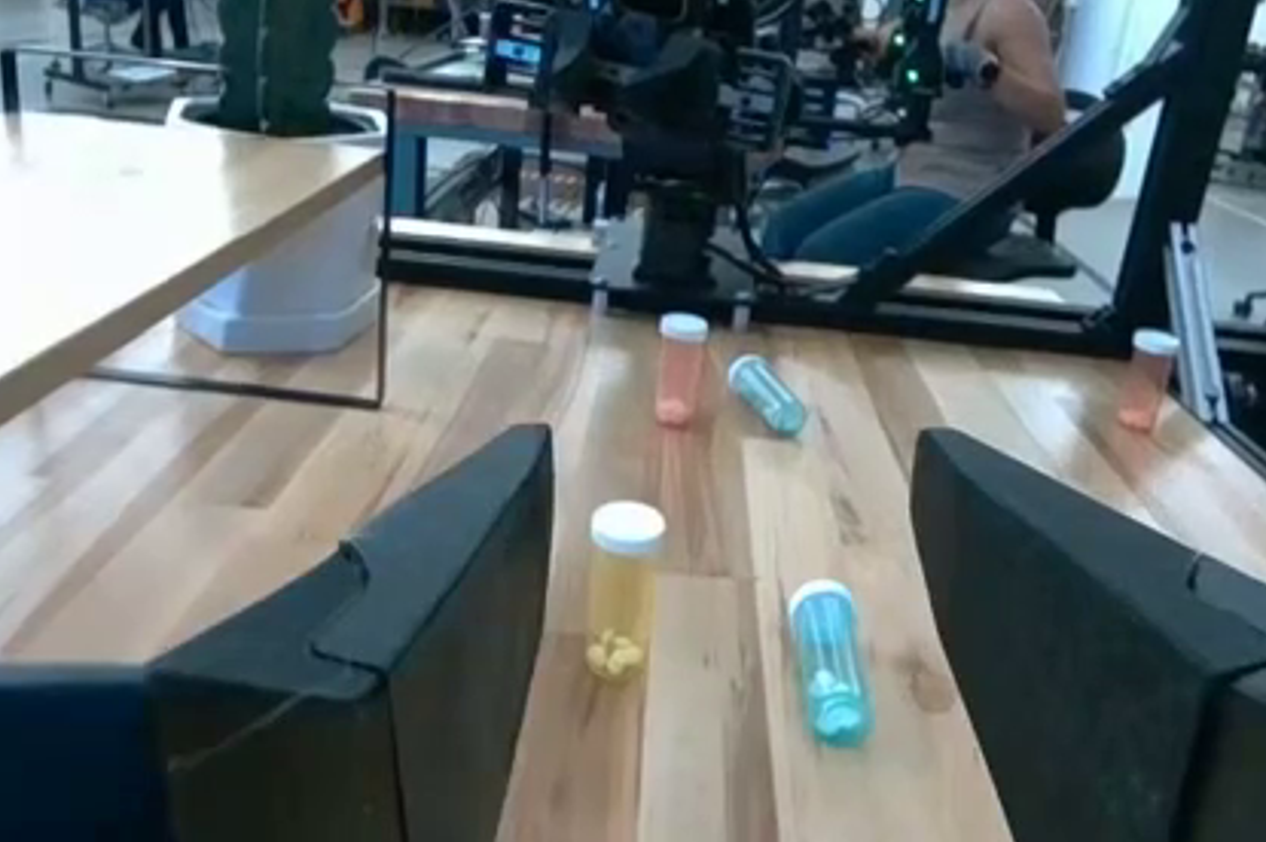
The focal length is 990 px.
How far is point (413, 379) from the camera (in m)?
0.60
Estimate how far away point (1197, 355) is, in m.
0.68
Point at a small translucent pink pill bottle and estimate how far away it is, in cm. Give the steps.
Location: (687, 331)
Edge pixels: (679, 426), (684, 316)
Size in the image = sqrt((684 - 679)^2 + (426 - 316)^2) = 110 px
True size ≈ 6.6 cm
Depth = focal length * true size / size in the image = 990 * 6.6 / 110 = 59.4 cm
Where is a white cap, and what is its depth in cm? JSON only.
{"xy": [626, 526], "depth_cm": 34.9}
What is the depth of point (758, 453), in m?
0.55
